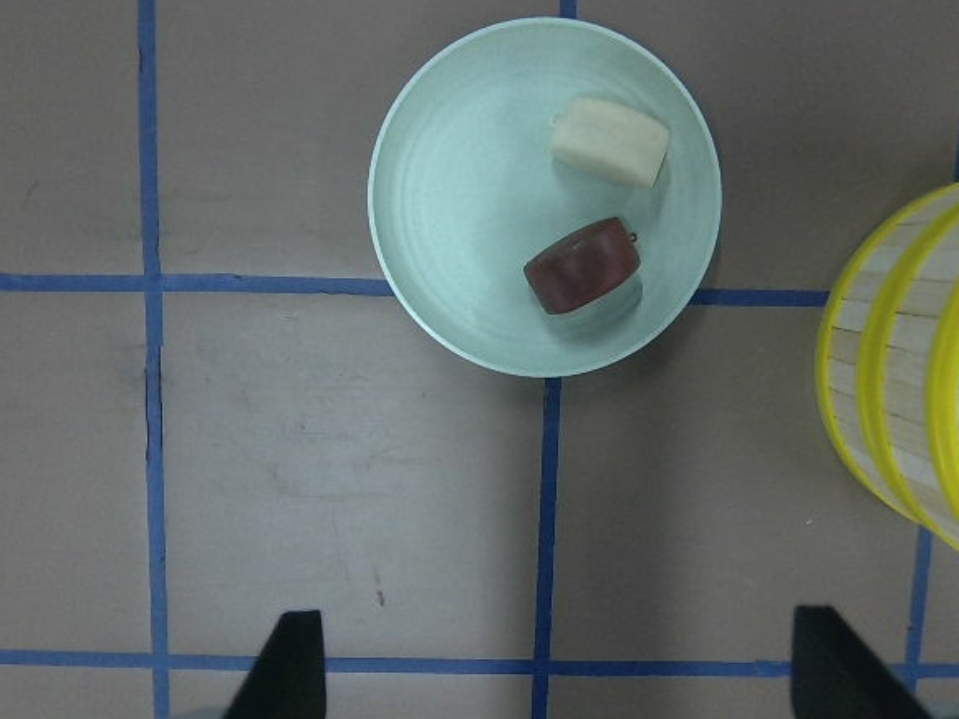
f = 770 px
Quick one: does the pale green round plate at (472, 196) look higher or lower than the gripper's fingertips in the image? Higher.
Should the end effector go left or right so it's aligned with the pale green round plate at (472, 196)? Left.
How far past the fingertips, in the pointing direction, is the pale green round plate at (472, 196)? 306 mm.
